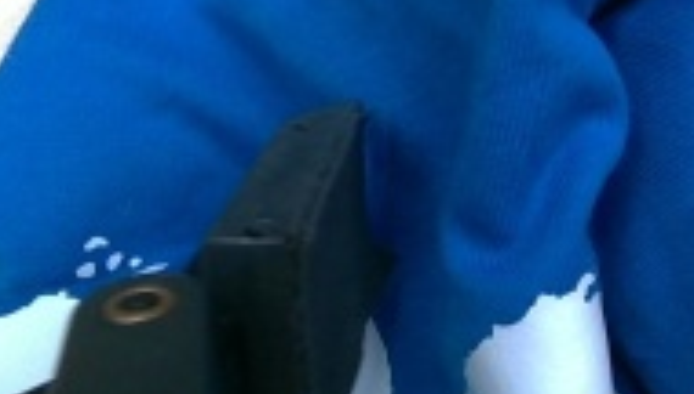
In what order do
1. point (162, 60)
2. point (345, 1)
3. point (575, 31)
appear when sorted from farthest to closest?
point (162, 60) > point (345, 1) > point (575, 31)

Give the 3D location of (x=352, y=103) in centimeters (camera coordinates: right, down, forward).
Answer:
(0.1, -1.3, 10.8)

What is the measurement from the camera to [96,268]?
12.3 centimetres

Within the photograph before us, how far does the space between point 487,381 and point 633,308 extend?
0.023 m

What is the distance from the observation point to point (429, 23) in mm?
96

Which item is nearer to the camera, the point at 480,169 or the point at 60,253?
the point at 480,169

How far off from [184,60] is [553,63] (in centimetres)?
7.0

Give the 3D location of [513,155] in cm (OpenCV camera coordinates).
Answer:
(1.8, -0.4, 8.2)

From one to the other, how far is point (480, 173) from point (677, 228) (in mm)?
26

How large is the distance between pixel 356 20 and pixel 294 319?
5.0 cm

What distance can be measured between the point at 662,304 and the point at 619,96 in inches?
1.04

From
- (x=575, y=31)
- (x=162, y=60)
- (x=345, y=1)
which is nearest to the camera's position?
(x=575, y=31)

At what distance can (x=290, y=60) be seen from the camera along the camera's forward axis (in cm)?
11.8

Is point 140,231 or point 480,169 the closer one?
point 480,169

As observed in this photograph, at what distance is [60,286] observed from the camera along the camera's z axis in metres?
0.109

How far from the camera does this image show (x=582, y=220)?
81 mm

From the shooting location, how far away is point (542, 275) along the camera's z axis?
7.9 cm

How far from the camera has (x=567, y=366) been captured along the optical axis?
0.078 meters

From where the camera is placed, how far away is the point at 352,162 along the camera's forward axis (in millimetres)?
89

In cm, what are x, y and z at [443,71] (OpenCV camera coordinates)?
(1.2, -1.5, 9.5)

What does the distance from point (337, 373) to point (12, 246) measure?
62 millimetres

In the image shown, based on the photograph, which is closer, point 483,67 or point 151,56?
point 483,67

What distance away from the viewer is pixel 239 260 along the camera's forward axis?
72 mm
